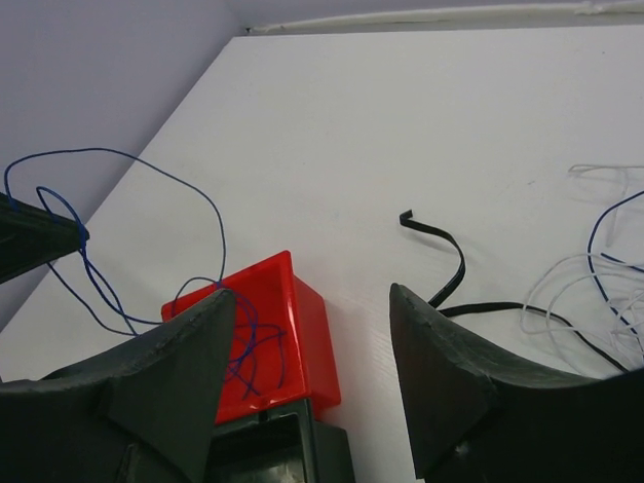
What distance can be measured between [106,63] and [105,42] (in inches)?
1.22

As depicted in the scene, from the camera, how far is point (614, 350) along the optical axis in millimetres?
260

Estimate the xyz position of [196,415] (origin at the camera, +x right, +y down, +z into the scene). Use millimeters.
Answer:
(-32, 45, 104)

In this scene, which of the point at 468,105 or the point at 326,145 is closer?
the point at 468,105

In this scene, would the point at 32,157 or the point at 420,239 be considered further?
the point at 32,157

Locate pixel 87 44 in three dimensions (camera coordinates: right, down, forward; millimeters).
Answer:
(-373, -314, 644)

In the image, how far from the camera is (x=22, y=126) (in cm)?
61.9

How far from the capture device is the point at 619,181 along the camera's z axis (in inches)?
12.23

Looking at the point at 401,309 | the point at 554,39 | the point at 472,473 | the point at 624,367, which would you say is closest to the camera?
the point at 472,473

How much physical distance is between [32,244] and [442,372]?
278 millimetres

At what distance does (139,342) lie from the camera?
0.093 meters

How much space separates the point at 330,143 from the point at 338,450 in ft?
1.126

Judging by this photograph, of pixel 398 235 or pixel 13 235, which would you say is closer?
pixel 13 235

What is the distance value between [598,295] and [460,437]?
10.61 inches

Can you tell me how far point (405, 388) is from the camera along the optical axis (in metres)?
0.120

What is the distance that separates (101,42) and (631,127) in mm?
731

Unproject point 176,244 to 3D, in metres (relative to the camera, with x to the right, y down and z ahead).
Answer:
(-0.196, 0.003, 0.547)

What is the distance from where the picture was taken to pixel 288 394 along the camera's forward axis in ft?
0.897

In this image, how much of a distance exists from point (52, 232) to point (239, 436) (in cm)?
18.6

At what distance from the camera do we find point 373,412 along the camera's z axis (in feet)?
1.034

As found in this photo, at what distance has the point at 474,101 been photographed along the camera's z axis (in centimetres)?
42.2

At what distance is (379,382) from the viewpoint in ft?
1.065

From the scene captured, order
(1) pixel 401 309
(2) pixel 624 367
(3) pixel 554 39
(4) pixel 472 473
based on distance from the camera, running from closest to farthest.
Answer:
1. (4) pixel 472 473
2. (1) pixel 401 309
3. (2) pixel 624 367
4. (3) pixel 554 39
